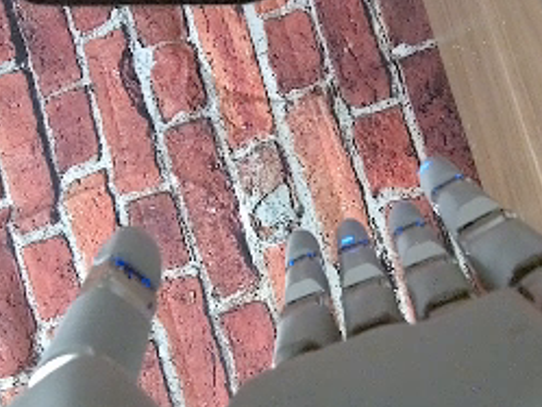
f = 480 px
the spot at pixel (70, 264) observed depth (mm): 583
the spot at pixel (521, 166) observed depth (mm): 374
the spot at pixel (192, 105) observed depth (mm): 571
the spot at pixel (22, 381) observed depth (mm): 579
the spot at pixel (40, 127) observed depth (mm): 607
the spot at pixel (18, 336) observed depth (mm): 585
